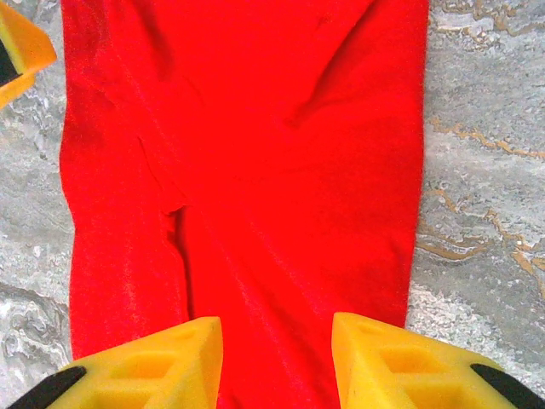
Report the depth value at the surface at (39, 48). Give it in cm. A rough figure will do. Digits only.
17
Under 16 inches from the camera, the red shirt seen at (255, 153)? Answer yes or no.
yes
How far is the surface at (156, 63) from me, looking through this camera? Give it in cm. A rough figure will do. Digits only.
21
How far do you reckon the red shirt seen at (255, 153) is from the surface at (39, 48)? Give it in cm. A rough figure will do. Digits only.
12
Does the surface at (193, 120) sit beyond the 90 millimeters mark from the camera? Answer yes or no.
yes
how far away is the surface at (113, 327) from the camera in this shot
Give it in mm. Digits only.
230
